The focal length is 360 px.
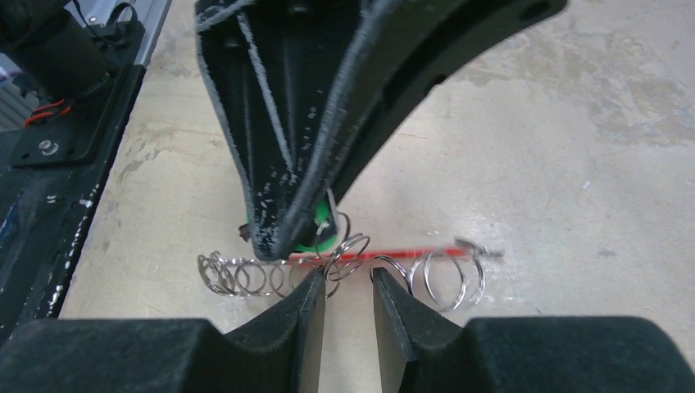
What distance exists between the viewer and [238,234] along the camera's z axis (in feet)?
0.857

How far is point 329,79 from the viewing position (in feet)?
0.320

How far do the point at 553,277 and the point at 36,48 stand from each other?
0.433 metres

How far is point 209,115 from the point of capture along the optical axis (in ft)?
1.080

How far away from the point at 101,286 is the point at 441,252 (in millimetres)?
240

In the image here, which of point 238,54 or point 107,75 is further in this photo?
point 107,75

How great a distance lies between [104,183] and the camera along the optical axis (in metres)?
0.300

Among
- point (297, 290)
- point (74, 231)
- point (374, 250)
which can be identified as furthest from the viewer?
point (74, 231)

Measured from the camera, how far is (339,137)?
0.324 feet

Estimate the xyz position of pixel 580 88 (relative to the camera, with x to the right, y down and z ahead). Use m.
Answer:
(0.198, -0.098, 0.308)

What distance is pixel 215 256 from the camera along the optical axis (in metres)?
0.253

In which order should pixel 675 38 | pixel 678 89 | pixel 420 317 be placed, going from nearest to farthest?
1. pixel 420 317
2. pixel 678 89
3. pixel 675 38

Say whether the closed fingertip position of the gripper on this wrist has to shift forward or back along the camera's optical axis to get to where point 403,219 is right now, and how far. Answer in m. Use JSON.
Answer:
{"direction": "forward", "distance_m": 0.110}

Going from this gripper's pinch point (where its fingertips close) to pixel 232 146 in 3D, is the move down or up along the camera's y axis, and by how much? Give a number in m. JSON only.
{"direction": "up", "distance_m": 0.055}

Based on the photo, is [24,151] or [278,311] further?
[24,151]

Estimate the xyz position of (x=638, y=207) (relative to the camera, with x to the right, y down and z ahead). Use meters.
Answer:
(0.198, 0.005, 0.246)

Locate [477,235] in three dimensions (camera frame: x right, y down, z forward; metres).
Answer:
(0.085, 0.024, 0.245)

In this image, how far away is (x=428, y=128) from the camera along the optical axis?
0.298 metres

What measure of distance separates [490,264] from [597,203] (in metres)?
0.093

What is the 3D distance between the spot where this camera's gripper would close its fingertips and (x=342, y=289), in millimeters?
90

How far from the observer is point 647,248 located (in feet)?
0.756

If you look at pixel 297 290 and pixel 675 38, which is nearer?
pixel 297 290

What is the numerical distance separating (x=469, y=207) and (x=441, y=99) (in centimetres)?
11.1

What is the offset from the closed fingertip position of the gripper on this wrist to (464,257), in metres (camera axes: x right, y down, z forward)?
(0.076, 0.002, 0.092)

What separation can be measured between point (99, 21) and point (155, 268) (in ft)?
1.132

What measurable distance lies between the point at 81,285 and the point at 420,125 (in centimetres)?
28.4

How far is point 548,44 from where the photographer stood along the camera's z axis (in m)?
0.340
